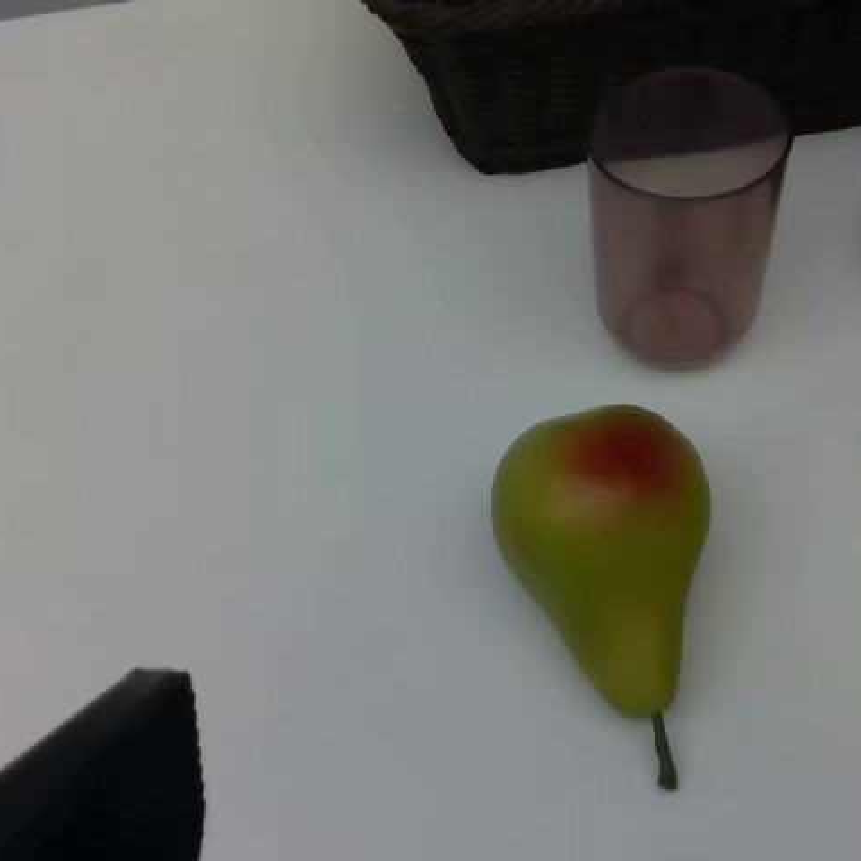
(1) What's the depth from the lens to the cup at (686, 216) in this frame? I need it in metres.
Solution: roughly 0.354 metres
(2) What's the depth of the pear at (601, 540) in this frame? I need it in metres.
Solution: roughly 0.333 metres
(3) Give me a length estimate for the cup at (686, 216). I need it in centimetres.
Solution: roughly 11.1 centimetres
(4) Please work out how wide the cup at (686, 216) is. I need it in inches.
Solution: roughly 2.6 inches
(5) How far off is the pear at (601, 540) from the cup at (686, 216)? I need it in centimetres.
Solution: roughly 11.0 centimetres
